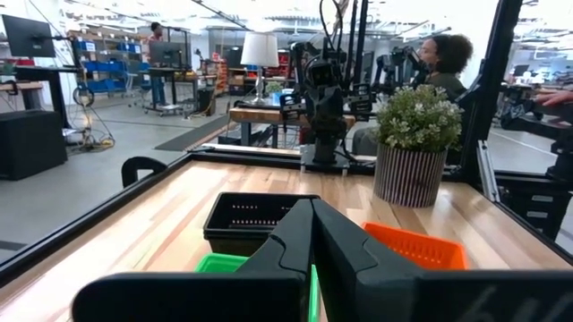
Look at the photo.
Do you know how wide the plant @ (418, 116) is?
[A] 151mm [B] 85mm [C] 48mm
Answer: [A] 151mm
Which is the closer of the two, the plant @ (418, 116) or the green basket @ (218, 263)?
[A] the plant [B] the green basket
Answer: [B] the green basket
